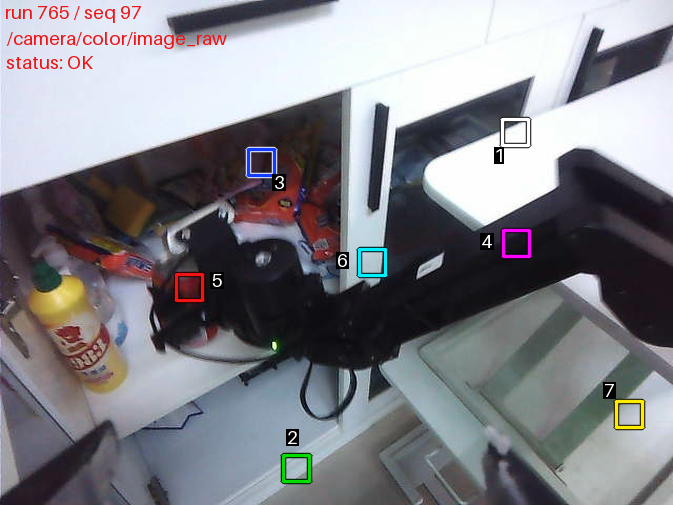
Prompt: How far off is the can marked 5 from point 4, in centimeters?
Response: Somewhere around 32.9 cm.

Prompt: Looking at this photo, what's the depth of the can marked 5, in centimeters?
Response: 49.4 cm from the camera.

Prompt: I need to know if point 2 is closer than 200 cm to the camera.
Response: yep

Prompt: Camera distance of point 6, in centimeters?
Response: Around 72.1 cm.

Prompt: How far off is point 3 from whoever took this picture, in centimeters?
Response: 88.5 cm.

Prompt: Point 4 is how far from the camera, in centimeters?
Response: 31.7 cm.

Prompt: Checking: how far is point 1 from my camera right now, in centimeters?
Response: About 64.8 cm from the camera.

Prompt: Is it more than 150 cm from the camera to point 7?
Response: nope

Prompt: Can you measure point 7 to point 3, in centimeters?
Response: 74.3 cm or so.

